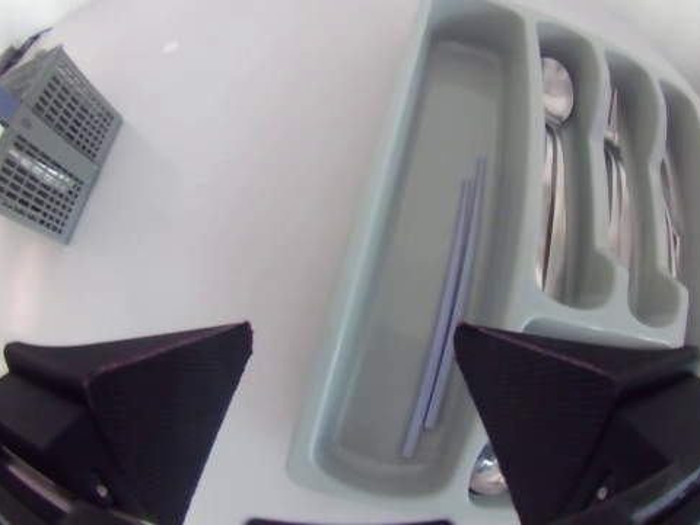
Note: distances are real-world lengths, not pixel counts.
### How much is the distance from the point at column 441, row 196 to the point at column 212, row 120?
Straight line: 19.4 centimetres.

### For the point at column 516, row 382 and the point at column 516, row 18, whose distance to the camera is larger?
I'd go with the point at column 516, row 18.

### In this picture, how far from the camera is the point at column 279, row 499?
Approximately 16.8 centimetres.

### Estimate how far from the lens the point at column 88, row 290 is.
About 21.6 centimetres from the camera.

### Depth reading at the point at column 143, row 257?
Its depth is about 21.8 centimetres.

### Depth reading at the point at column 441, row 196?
Somewhere near 20.7 centimetres.

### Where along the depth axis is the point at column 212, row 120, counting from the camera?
The depth is 24.3 centimetres.

